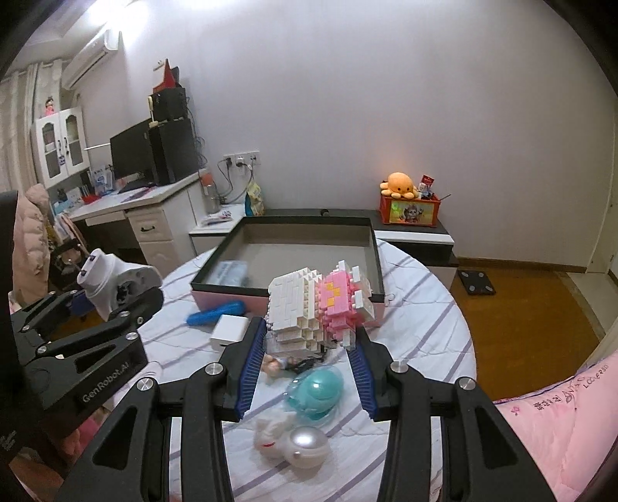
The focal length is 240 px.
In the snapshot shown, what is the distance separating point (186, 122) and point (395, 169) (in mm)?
1309

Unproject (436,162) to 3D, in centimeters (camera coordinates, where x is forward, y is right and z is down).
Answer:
(118.3, 80.0, -62.0)

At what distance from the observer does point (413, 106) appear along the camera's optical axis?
102.4cm

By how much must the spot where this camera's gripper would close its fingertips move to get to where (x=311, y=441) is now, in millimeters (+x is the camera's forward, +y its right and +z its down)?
(36, 5, 117)

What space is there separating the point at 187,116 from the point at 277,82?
592 millimetres

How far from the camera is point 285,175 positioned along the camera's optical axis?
139.5cm

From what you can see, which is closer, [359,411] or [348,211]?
[359,411]

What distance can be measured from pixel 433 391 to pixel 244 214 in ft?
4.653

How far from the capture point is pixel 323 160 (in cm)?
131.1

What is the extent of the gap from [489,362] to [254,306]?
1.236 m

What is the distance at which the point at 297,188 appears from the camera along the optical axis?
56.44 inches

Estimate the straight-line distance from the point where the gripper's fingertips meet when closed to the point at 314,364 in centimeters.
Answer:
16.8

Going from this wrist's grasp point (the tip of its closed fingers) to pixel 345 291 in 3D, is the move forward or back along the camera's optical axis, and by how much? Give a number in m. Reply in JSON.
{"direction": "back", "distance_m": 0.033}

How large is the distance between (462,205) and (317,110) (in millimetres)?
1097

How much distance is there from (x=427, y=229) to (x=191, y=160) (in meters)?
1.464

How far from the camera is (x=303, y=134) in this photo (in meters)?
1.235

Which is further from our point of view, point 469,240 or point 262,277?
point 469,240

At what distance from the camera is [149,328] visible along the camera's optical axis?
32.4 centimetres

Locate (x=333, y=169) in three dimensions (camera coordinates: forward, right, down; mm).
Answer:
(1335, 176, -567)

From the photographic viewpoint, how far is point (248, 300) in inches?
12.76

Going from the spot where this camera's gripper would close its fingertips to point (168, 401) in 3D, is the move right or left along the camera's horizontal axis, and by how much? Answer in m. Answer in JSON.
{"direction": "left", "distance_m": 0.046}

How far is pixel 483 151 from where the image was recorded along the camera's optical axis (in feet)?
3.466

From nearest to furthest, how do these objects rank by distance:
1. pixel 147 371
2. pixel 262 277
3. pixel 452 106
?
1. pixel 147 371
2. pixel 262 277
3. pixel 452 106

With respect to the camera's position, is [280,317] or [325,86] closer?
[280,317]

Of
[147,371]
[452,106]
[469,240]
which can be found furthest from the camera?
[469,240]

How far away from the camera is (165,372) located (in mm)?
259

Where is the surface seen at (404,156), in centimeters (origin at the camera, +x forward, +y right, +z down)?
(121.2, 59.1, -63.8)
